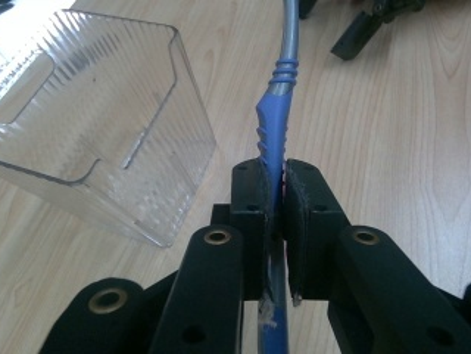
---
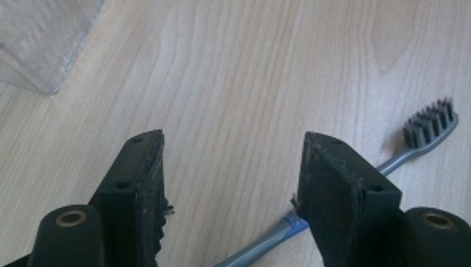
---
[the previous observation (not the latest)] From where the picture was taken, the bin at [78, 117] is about 24.4 cm away.
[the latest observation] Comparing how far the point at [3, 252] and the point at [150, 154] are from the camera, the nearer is the point at [150, 154].
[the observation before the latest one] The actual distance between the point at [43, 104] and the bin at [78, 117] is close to 3.3 cm.
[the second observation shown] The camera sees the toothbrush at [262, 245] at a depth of 16.4 cm.
